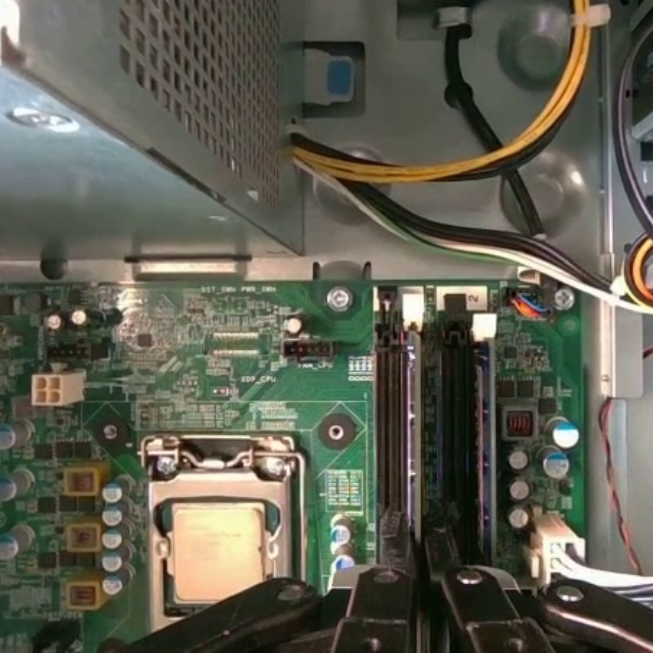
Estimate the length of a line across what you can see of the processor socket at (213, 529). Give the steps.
True size ~ 5.0 cm
Endpoints: (148, 533), (305, 525)
Size in pixels = sqrt((305 - 148)**2 + (533 - 525)**2) = 157 px
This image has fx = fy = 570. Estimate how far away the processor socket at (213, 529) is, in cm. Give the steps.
Depth = focal length * true size / size in pixels = 570 * 5.0 / 157 = 18.2 cm
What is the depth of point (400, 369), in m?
0.17
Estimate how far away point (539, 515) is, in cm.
17.4
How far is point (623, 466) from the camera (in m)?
0.19
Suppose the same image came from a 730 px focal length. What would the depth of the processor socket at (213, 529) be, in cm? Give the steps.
Depth = focal length * true size / size in pixels = 730 * 5.0 / 157 = 23.2 cm
